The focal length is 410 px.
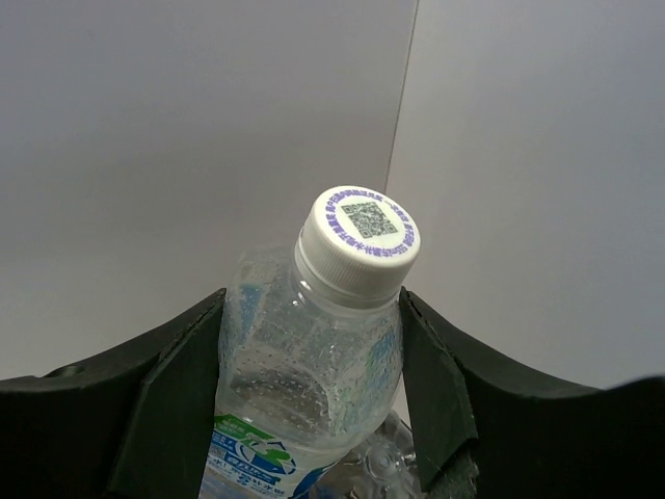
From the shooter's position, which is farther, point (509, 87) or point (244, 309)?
point (509, 87)

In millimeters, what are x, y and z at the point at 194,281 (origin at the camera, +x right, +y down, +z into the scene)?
(-109, 20, 322)

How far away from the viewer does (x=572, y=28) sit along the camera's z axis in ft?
0.66

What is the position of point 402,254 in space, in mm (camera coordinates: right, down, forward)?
(18, 0, 108)

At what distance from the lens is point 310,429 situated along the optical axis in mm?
122

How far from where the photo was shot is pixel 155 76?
233mm

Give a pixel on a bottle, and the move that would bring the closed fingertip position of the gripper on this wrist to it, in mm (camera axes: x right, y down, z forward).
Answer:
(303,366), offset (-2, 16, -31)

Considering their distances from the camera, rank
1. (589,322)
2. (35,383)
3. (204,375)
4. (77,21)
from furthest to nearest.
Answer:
(589,322) → (77,21) → (204,375) → (35,383)

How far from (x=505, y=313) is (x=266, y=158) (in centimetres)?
20.1

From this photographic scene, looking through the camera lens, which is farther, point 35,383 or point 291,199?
point 291,199

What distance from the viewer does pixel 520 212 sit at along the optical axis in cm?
25.2

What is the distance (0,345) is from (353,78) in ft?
1.01

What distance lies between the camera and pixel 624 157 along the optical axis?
0.634 ft

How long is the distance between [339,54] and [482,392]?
267 millimetres

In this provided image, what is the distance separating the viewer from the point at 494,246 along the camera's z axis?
0.28 m

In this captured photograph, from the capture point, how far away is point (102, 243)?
0.887 feet

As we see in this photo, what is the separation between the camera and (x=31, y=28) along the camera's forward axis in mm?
198

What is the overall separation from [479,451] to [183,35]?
25.2 cm
